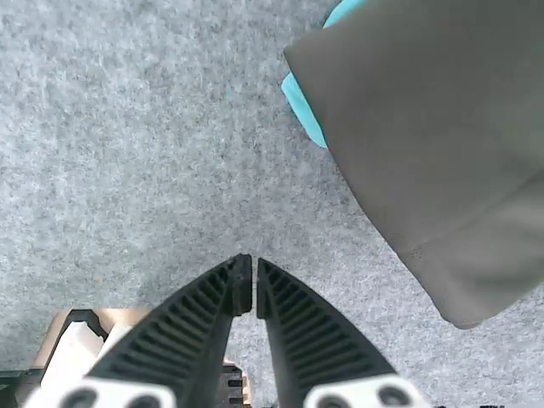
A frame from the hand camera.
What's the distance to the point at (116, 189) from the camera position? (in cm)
22.3 centimetres.
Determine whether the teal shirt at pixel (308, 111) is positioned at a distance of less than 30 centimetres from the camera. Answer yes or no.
Yes.
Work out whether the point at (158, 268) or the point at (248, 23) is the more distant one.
Farther: the point at (158, 268)
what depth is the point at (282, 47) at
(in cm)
Around 19.7 centimetres.
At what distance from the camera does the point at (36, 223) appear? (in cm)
Depth: 23.0 centimetres.
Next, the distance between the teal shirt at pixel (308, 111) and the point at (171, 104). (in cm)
Looks like 7.7 centimetres.
